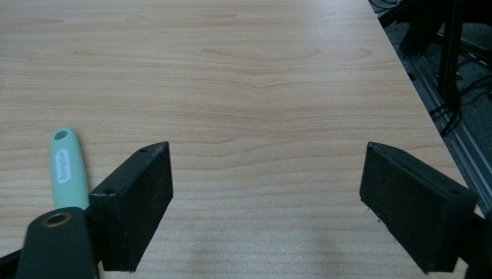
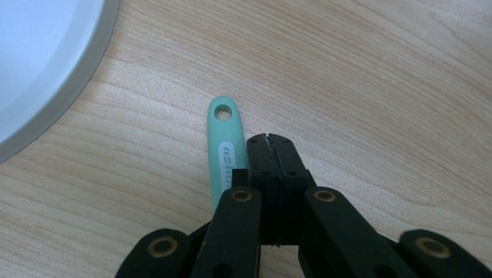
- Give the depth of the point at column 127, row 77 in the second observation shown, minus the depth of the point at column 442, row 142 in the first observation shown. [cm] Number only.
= -2.8
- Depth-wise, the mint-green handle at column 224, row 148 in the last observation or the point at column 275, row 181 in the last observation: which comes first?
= point at column 275, row 181 in the last observation
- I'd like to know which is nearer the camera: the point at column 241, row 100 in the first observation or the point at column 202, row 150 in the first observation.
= point at column 202, row 150 in the first observation
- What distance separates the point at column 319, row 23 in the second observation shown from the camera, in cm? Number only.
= 13.2
